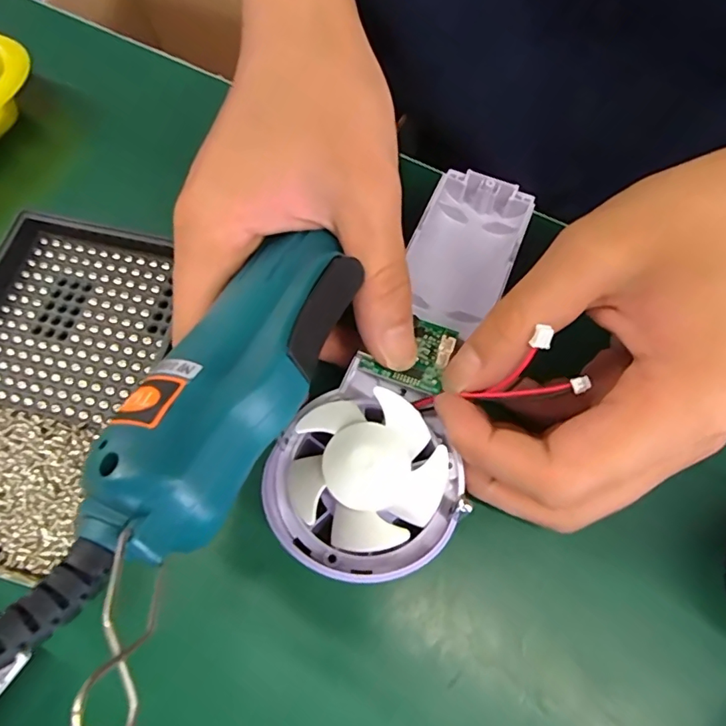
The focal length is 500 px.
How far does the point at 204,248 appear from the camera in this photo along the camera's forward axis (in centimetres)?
15.6

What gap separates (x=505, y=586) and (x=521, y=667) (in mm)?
26

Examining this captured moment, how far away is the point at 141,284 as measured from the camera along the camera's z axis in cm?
21.6

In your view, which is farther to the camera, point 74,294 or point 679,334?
point 74,294

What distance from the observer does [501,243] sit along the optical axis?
0.713ft

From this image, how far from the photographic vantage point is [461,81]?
0.245m

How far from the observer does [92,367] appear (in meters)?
0.201

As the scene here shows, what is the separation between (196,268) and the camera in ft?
0.516

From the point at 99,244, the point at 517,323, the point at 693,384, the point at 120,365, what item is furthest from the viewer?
the point at 99,244

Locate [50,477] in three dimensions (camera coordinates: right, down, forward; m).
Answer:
(-0.115, 0.042, 0.182)

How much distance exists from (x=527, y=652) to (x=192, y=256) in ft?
0.579

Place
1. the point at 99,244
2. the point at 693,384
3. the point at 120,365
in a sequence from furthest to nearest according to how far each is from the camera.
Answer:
the point at 99,244, the point at 120,365, the point at 693,384

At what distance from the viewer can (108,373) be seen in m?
0.200

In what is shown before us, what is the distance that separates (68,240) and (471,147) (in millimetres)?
203

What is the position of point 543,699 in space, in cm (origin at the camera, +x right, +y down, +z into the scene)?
(6.1, 11.3, 16.7)

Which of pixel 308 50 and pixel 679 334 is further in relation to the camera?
pixel 308 50

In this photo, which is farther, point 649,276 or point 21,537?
point 21,537

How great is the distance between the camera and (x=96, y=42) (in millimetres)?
309

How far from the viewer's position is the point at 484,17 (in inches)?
8.87

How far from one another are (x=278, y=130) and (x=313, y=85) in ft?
0.061

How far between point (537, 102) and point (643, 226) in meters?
0.138

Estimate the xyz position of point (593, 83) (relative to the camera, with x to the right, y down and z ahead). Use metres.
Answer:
(0.111, -0.134, 0.238)
